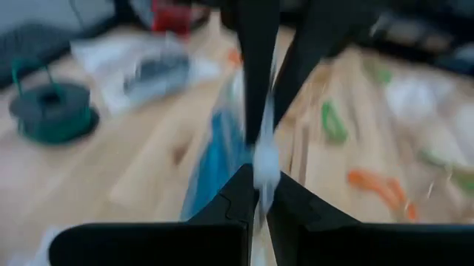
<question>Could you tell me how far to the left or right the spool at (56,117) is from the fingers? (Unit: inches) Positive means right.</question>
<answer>-7.2</answer>
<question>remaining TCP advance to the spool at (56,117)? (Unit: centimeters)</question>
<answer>11.8</answer>
